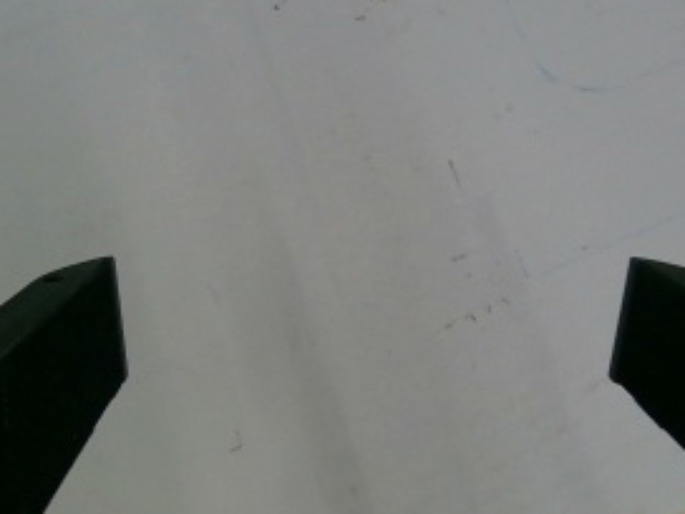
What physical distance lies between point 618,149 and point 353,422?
0.186 meters

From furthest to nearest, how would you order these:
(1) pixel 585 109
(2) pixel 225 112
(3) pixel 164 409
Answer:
(1) pixel 585 109 > (2) pixel 225 112 > (3) pixel 164 409

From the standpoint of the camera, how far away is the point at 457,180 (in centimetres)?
26.2

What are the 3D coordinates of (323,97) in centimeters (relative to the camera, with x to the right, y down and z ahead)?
(-0.9, -7.6, 25.9)

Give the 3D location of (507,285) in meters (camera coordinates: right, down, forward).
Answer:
(0.076, 0.013, 0.258)

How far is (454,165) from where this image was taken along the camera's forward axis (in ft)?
0.863

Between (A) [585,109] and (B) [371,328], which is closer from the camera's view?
(B) [371,328]

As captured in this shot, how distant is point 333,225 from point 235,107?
72mm

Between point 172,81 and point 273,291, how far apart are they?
0.354 feet

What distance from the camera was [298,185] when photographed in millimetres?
250

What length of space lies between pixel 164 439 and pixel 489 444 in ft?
0.461

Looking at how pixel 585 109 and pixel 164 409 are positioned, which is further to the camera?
pixel 585 109

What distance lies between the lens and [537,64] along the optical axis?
278mm

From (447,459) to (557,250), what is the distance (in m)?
0.110

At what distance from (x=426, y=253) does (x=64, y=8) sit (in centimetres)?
20.4

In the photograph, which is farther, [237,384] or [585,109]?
[585,109]

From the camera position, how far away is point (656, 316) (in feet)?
0.296

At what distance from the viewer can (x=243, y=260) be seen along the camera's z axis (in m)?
0.242

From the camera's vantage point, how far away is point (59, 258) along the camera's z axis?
23.0 centimetres

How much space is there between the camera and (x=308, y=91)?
0.258 meters

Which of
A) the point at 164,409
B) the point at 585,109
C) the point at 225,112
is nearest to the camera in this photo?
the point at 164,409

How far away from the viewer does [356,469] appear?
0.236 meters

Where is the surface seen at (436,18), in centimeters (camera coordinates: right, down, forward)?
(4.7, -11.9, 27.4)
